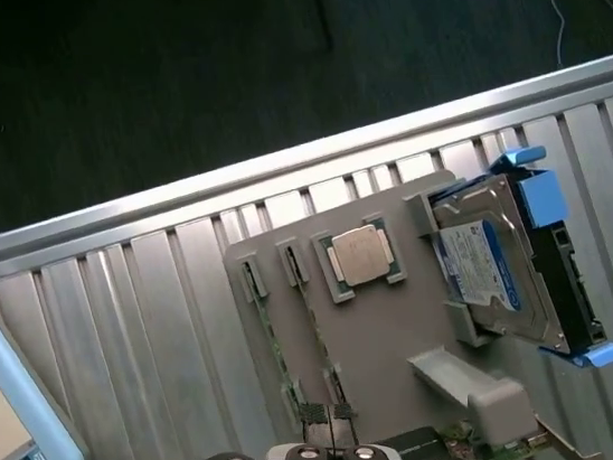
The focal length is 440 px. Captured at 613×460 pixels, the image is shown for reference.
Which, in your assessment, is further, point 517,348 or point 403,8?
point 403,8

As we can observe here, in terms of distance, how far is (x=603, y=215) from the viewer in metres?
0.394

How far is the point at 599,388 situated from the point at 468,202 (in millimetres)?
246

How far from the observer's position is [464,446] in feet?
1.005

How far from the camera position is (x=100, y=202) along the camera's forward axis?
1.205 metres

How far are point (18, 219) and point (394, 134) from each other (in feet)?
3.866

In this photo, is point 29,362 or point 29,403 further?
point 29,362

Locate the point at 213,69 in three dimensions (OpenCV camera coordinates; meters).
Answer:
(-0.265, -0.453, 1.265)

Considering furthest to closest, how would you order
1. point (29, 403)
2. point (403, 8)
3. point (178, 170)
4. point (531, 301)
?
1. point (403, 8)
2. point (178, 170)
3. point (29, 403)
4. point (531, 301)

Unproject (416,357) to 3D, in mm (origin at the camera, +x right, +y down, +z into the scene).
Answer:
(93, 107, 366)

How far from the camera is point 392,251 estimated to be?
363 mm

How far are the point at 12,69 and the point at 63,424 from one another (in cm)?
127.0

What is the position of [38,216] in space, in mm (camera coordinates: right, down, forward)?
(-732, -36, 1195)

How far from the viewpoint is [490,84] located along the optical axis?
1303 mm

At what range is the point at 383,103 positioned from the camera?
1.279 metres

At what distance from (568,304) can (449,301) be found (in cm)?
14.5

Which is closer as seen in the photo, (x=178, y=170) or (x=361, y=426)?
(x=361, y=426)

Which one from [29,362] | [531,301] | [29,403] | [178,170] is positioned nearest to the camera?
[531,301]

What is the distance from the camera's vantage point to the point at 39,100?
4.056ft

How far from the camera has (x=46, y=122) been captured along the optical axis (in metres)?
1.228

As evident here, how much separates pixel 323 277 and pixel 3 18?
1.406 meters

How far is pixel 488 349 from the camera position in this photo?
1.213ft

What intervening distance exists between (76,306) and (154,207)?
0.107 metres
